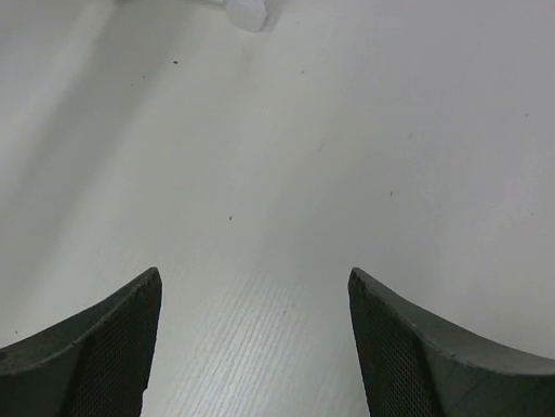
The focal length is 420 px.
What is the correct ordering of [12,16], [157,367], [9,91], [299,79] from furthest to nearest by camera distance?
[12,16] → [9,91] → [299,79] → [157,367]

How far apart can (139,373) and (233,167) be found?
0.235 meters

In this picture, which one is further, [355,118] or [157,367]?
[355,118]

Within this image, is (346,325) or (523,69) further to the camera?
(523,69)

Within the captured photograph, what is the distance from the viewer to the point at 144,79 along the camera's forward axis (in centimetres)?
39.7

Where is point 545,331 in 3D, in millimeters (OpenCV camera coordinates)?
(156, 72, 250)

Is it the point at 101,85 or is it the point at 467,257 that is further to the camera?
the point at 101,85

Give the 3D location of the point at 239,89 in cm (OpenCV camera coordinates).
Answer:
(-3.3, -10.2, 36.6)

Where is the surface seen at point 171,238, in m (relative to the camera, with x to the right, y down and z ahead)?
(-0.084, 0.024, 0.329)

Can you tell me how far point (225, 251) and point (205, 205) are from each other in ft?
0.142

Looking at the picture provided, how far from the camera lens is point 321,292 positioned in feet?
0.942

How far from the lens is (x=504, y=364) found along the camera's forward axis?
6.9cm

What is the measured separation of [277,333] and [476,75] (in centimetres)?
23.6

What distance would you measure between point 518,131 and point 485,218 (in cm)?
6.8

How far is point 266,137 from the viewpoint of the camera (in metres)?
0.342

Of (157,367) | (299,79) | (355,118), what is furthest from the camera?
(299,79)

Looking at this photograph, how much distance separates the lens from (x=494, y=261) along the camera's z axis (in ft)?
0.885

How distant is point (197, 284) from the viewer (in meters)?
0.310

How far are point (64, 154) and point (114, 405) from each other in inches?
13.60

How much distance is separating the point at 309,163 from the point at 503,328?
0.169 m

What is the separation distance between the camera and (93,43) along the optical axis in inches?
17.00

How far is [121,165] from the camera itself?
14.43 inches

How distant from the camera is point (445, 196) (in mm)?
292
